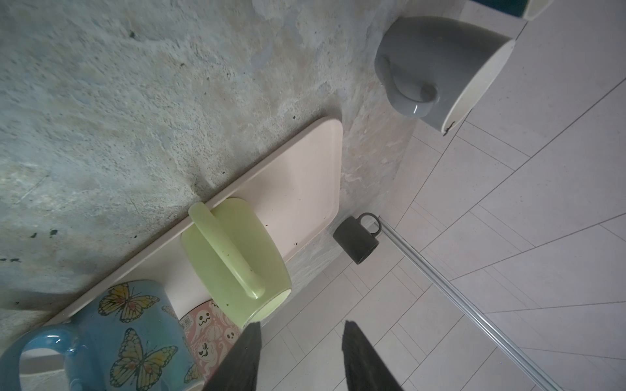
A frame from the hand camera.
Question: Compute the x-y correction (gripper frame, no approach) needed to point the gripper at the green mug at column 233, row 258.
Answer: Left 53 mm and down 23 mm.

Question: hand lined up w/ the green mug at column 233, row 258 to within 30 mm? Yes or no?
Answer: No.

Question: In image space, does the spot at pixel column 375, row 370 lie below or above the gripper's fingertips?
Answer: Below.

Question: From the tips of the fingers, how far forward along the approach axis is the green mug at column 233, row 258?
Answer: 78 mm.

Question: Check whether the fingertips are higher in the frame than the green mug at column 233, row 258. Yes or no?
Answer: No.

